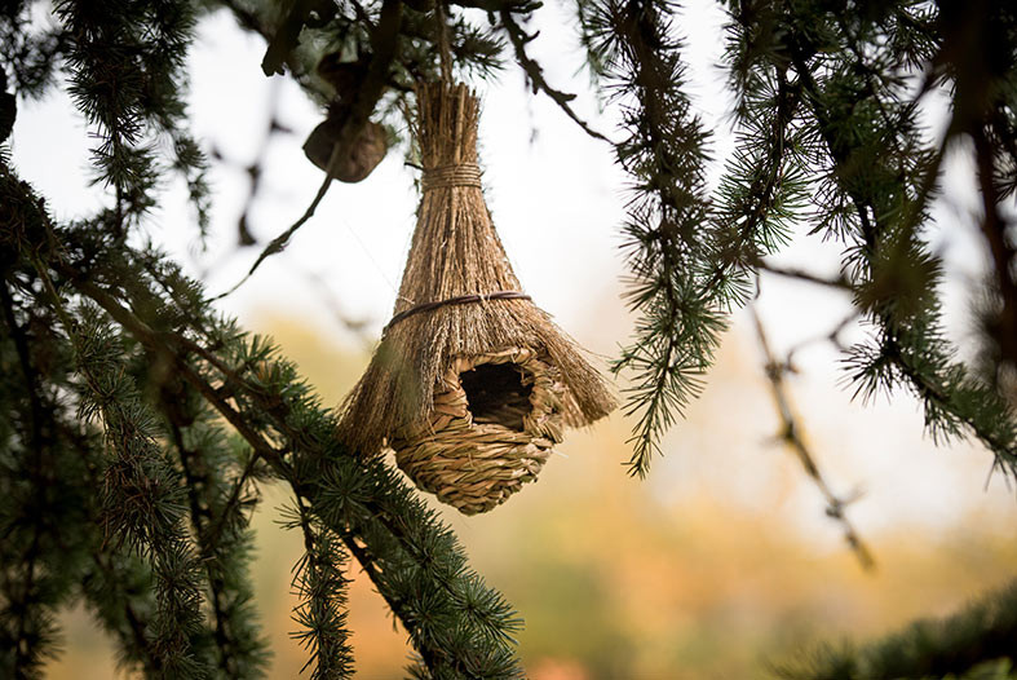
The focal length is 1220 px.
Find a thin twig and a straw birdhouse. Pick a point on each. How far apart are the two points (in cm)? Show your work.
Thin twig: pixel (804, 450), depth ≈ 66.1 cm
Straw birdhouse: pixel (468, 339), depth ≈ 70.9 cm
Gap in the image plane ≈ 19.4 cm
Depth gap = 70.9 − 66.1 = 4.8 cm
Straight-line distance = √(gap in the image plane² + depth gap²) = √(19.4² + 4.8²) = 20.0 cm
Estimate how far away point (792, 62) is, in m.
0.632
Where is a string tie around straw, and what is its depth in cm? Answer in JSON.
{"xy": [454, 303], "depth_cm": 72.4}
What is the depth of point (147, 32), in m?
0.786
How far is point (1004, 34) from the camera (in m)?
0.514
